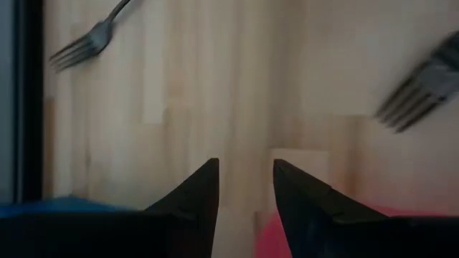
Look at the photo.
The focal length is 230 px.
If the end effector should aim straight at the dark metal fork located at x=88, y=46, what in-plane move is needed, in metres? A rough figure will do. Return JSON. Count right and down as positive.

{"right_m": -0.15, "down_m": -0.06}

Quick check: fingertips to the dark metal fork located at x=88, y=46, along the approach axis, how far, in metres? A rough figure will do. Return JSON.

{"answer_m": 0.15}

